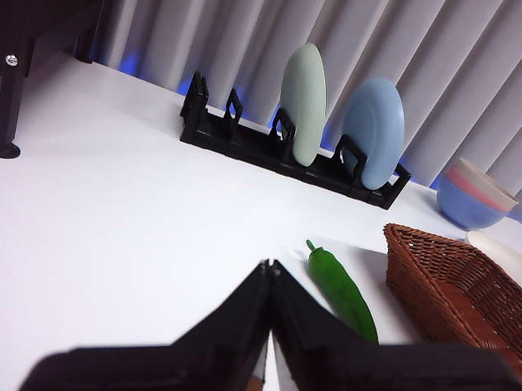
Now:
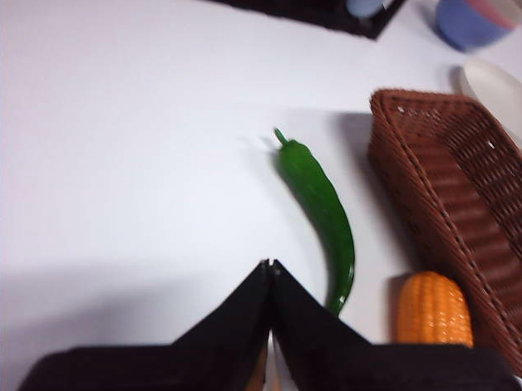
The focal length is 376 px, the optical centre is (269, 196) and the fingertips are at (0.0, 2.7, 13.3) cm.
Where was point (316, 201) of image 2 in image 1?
[342, 297]
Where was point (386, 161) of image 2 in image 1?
[402, 279]
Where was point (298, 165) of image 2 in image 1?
[326, 267]
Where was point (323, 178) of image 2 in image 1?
[348, 279]
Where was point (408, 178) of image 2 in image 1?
[425, 291]
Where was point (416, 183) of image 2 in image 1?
[434, 294]
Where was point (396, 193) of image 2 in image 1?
[414, 309]
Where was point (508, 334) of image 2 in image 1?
out of view
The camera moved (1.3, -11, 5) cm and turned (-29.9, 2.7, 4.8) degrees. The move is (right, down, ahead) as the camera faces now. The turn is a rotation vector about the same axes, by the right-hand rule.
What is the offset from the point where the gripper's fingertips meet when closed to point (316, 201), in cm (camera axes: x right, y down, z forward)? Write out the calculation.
Match in image 1: (342, 297)
Lens distortion: small
Corrected for the turn = (342, 297) rotated by (29.9, -2.7, -4.8) degrees = (323, 91)
Disparity in y = 91 - 201 = -110 px
Pixels from centre = 91 - 196 = -105 px
Depth = (focal length × move down - pixels from centre × move ahead) / disparity = (376 × (-11) - (-105) × 5) / (-110) = (-4136 - (-525)) / (-110) = -3611 / (-110) = 32.8 cm
Right of the camera = (x - centre x) × depth / focal length = (316 - 269) × 32.8 / 376 = 4.1 cm
Down from the camera = (y - centre y) × depth / focal length = (201 - 196) × 32.8 / 376 = 0.4 cm
Offset = (right, down, depth) - fingertips = (4.1, 0.4, 32.8) - (0.0, 2.7, 13.3) = (4.1, -2.3, 19.5) cm
Is that point where the fingertips would close? no
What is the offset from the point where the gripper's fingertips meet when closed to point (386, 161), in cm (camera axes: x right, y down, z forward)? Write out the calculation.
Match in image 1: (402, 279)
Lens distortion: small
Corrected for the turn = (402, 279) rotated by (29.9, -2.7, -4.8) degrees = (384, 67)
Disparity in y = 67 - 161 = -94 px
Pixels from centre = 67 - 196 = -129 px
Depth = (focal length × move down - pixels from centre × move ahead) / disparity = (376 × (-11) - (-129) × 5) / (-94) = (-4136 - (-645)) / (-94) = -3491 / (-94) = 37.1 cm
Right of the camera = (x - centre x) × depth / focal length = (386 - 269) × 37.1 / 376 = 11.5 cm
Down from the camera = (y - centre y) × depth / focal length = (161 - 196) × 37.1 / 376 = -3.5 cm
Offset = (right, down, depth) - fingertips = (11.5, -3.5, 37.1) - (0.0, 2.7, 13.3) = (11.5, -6.2, 23.8) cm
Is that point where the fingertips would close? no
